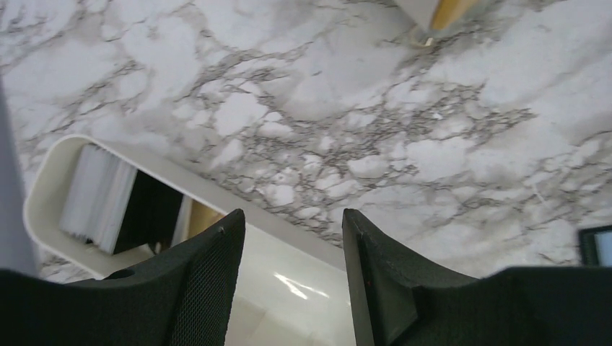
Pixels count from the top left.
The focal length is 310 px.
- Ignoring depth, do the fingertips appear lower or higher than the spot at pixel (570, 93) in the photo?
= lower
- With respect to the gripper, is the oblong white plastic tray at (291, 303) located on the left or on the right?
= left
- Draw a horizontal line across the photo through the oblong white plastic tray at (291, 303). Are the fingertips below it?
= no
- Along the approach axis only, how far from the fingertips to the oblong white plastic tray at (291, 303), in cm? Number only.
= 2.4
